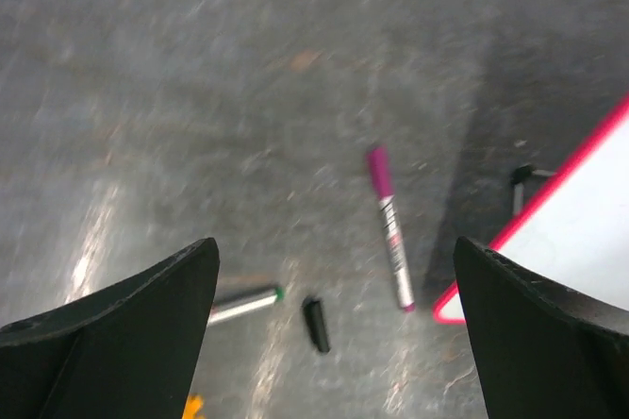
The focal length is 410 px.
If y counts upward from the bottom of the image, does min(y of the green-tipped marker at pixel column 253, row 300, y of the purple marker at pixel column 377, row 156) equal the y of the green-tipped marker at pixel column 253, row 300? Answer: yes
To get the green-tipped marker at pixel column 253, row 300 sliding away from the purple marker at pixel column 377, row 156, which side of it do I hit, left or right, camera view? Answer: right
In top-left-origin pixel coordinates, is the y of the green-tipped marker at pixel column 253, row 300 minus the y of the purple marker at pixel column 377, row 156 positive or negative? Answer: positive
As the wrist camera sees it, which direction, left or right, takes the gripper away from contact with the green-tipped marker at pixel column 253, row 300? Answer: right
